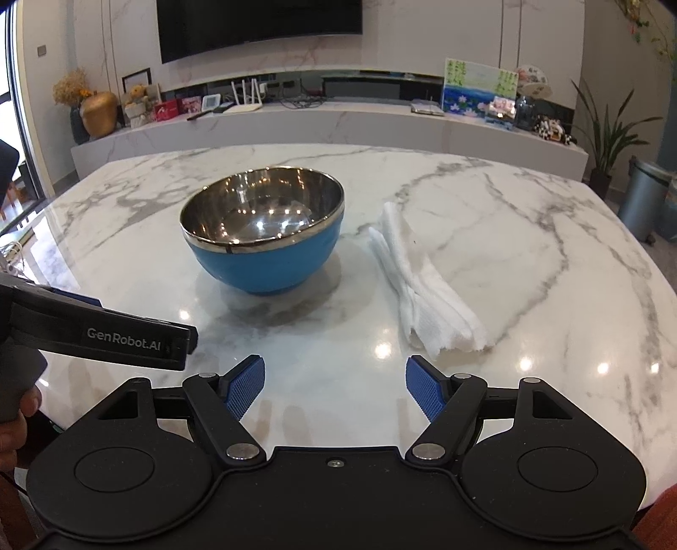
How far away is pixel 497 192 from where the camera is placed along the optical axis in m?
0.408

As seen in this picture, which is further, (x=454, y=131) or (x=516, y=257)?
(x=454, y=131)

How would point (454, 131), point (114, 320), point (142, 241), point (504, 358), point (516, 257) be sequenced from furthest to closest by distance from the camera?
1. point (454, 131)
2. point (142, 241)
3. point (516, 257)
4. point (504, 358)
5. point (114, 320)

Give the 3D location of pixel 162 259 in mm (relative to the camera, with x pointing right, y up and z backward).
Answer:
(-182, 27, -297)

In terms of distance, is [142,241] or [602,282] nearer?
[602,282]

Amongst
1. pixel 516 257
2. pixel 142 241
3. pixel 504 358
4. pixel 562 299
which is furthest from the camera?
pixel 142 241

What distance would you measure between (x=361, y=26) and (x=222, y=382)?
1636 millimetres

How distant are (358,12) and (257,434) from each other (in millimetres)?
1656

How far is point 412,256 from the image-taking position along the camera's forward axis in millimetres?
246

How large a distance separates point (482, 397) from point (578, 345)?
0.665 ft

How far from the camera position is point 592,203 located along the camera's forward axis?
1.353 ft

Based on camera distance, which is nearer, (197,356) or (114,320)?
(114,320)

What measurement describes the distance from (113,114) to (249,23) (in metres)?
1.245

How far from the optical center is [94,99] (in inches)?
56.61

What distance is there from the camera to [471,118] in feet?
4.279

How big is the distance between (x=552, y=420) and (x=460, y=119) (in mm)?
1534

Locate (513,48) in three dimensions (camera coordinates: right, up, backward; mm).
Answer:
(898, 1194, -1077)

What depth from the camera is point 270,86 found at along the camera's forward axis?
4.884 feet

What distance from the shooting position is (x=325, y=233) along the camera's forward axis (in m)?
0.207

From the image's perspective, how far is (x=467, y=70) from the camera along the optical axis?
3.987 ft

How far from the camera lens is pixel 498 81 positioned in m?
1.206

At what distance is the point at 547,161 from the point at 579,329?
1424 mm

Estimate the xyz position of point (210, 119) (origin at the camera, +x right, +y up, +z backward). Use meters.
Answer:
(-0.662, 0.873, -1.416)
